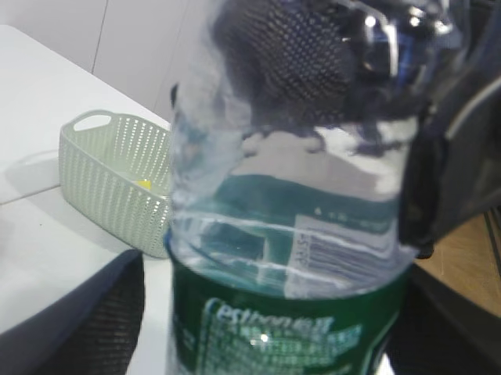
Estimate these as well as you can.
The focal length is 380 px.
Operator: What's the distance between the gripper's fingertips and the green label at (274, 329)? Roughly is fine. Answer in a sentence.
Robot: I estimate 6 cm.
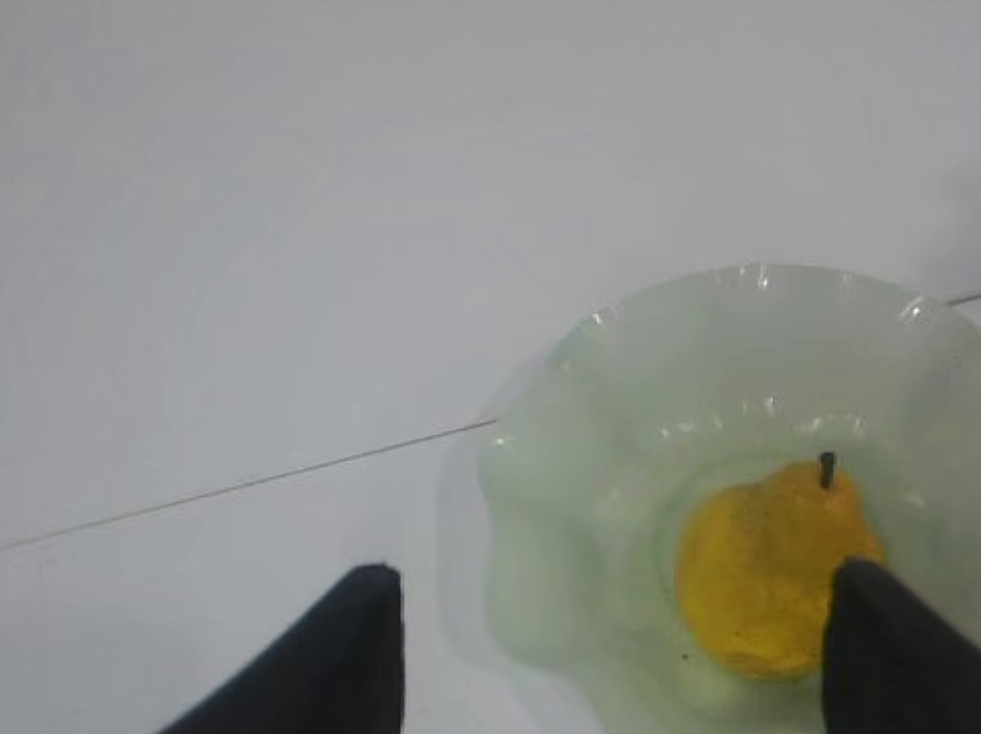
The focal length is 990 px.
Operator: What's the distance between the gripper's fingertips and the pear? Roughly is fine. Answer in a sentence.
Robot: I estimate 22 cm.
